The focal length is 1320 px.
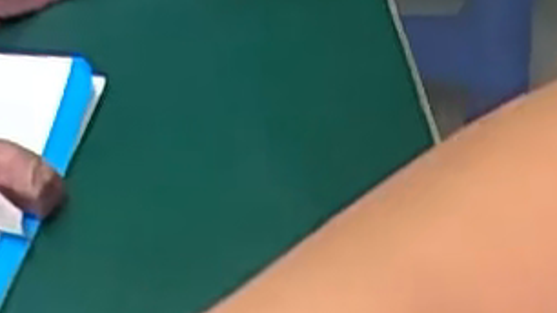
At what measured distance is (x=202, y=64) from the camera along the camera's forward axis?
1.363 ft

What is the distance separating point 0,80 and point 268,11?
9.0 centimetres

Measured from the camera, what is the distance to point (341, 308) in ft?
0.881

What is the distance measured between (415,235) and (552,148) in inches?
1.68

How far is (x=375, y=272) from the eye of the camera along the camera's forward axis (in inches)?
10.93

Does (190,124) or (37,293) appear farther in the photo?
(190,124)

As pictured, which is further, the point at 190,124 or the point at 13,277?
the point at 190,124

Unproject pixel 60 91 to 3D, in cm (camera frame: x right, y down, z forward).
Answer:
(-6.8, -2.0, 41.2)

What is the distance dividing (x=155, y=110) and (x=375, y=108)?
67mm

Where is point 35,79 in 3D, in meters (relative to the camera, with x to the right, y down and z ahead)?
(-0.076, -0.024, 0.411)

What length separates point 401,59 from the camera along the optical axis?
1.384ft

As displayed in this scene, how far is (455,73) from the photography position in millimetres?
1439

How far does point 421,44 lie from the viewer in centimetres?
140.5

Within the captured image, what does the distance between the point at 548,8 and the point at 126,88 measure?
4.004 feet

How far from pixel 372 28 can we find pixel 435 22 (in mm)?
989

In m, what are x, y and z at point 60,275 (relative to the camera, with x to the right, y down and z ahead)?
(-0.062, 0.034, 0.369)

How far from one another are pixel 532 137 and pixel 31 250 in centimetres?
14.4

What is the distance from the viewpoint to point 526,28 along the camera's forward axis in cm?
156.7

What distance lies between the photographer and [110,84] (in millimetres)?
409

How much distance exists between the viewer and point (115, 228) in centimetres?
38.2
